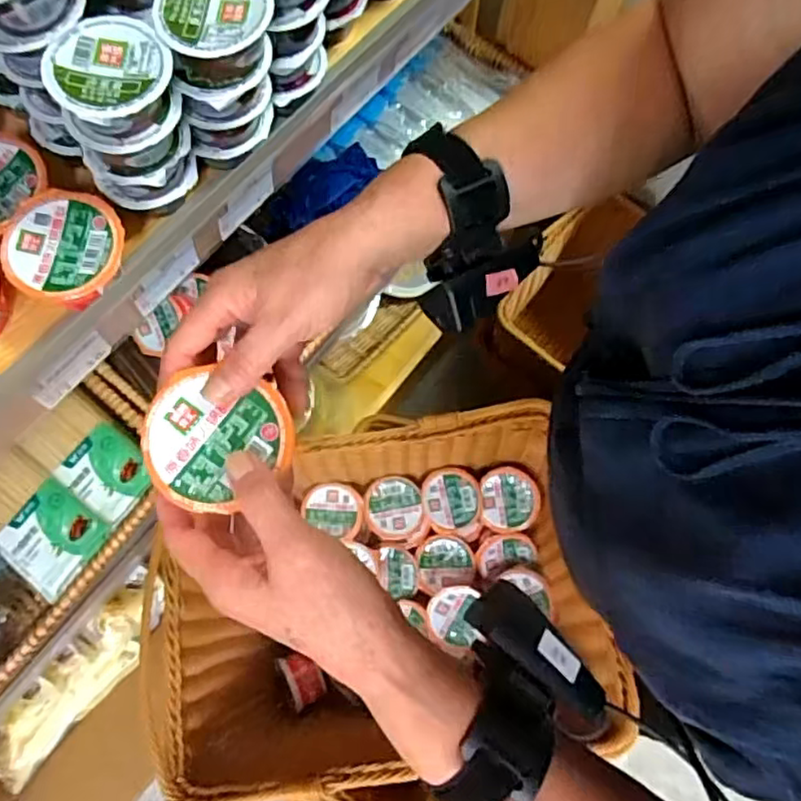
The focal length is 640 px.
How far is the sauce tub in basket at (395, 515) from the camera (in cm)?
81.8
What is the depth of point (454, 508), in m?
0.823
